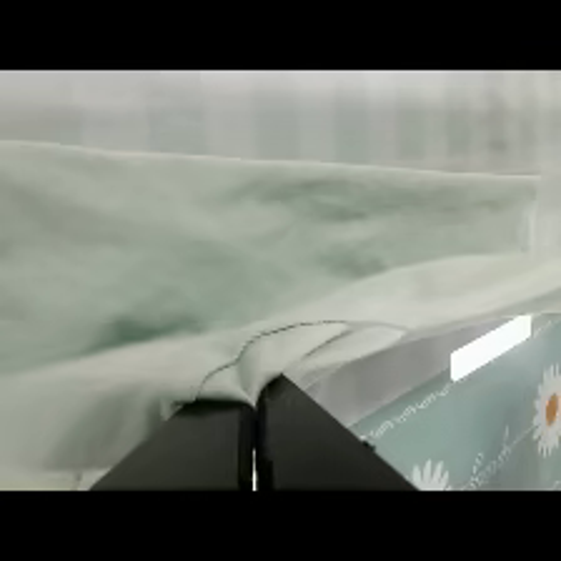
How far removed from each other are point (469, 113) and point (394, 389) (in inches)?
10.38

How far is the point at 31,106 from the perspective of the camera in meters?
0.278

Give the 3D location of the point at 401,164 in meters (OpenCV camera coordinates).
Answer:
(0.113, -0.101, 0.482)

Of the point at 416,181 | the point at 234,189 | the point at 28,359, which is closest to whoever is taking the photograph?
the point at 28,359

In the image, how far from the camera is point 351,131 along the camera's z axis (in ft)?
1.434

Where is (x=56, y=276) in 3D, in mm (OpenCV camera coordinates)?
(-98, -7, 287)

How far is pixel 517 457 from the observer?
2.239ft

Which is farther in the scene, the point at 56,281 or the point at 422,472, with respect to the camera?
the point at 422,472

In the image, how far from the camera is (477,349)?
1.982 ft

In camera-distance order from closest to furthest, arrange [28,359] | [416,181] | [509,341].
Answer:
1. [28,359]
2. [416,181]
3. [509,341]

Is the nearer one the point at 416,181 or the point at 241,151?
the point at 241,151

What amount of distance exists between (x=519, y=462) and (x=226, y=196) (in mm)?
521

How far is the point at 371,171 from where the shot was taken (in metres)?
0.455

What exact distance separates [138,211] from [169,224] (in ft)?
0.065

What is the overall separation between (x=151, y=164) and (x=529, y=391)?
55.9cm

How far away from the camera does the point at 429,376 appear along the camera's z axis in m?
0.544

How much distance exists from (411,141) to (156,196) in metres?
0.256

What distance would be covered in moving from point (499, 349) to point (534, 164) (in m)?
0.206

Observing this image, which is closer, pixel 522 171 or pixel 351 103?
pixel 351 103

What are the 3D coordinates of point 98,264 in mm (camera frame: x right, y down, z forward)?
(-82, -13, 303)

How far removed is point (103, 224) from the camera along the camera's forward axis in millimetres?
304

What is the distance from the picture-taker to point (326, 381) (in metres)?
0.443

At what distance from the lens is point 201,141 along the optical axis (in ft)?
1.131
